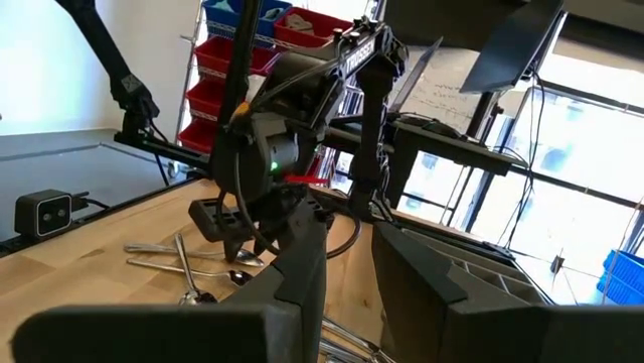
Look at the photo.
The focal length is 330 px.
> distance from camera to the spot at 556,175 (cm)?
349.1 centimetres
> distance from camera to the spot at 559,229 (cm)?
351.2 centimetres
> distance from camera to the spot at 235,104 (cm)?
72.0 centimetres
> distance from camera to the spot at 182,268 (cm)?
40.7 centimetres
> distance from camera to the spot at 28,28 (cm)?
229.8 centimetres
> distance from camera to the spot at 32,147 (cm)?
242.5 centimetres
